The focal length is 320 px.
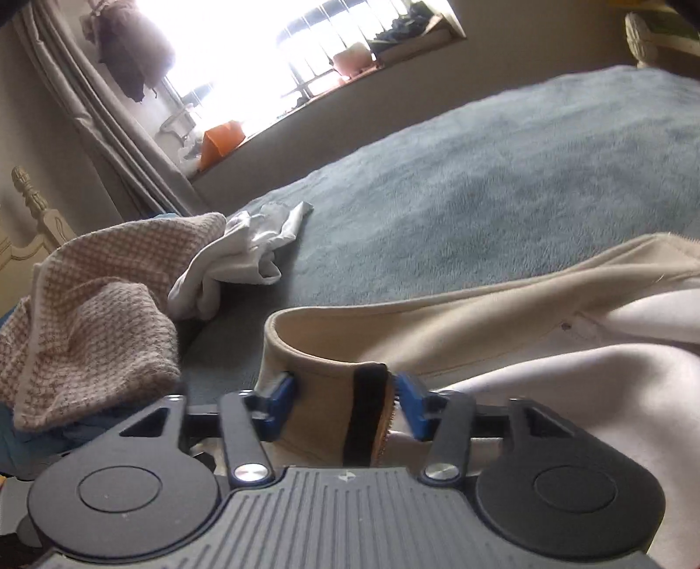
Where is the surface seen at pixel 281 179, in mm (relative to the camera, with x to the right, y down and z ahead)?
(-286, -537, 1355)

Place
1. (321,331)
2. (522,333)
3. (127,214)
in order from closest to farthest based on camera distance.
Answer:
(522,333)
(321,331)
(127,214)

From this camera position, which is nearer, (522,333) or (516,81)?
(522,333)

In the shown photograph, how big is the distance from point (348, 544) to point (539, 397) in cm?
11.6

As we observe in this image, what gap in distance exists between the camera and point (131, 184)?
1.152m

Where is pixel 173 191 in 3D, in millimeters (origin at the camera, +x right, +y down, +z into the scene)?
(-810, -511, 1321)

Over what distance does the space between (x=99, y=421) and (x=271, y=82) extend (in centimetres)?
207.3

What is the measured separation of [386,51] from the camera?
1063 millimetres

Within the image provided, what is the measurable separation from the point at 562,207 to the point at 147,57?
2.045m

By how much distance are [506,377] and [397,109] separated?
4.145ft

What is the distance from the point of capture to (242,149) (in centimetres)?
130.8

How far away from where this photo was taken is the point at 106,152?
1058mm

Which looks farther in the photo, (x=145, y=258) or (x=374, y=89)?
(x=374, y=89)

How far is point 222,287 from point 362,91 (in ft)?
3.666

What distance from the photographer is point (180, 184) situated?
1358 mm

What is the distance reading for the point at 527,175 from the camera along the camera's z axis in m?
0.261

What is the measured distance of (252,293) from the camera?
36.5cm

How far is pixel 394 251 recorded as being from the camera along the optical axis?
285 millimetres

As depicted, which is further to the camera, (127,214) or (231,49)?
(231,49)

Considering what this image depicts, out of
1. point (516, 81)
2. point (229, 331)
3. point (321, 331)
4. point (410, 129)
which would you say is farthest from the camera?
point (516, 81)

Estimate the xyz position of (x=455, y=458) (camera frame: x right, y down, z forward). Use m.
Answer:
(0.023, 0.034, 0.062)

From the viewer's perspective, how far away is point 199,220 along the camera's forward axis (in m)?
0.468

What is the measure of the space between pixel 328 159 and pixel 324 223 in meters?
0.988
